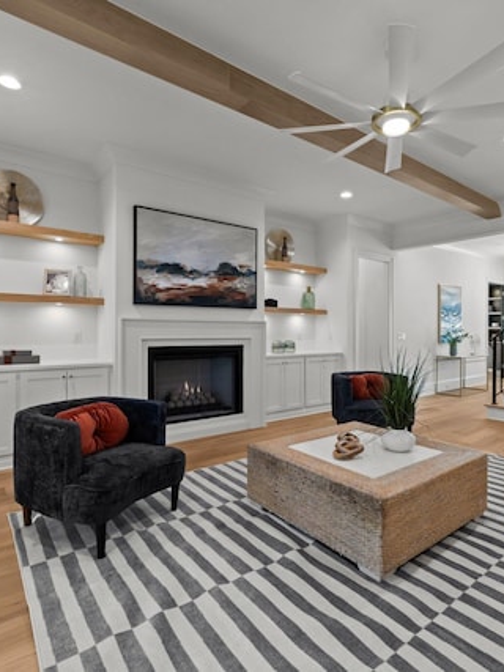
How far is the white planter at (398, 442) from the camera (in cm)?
250.8
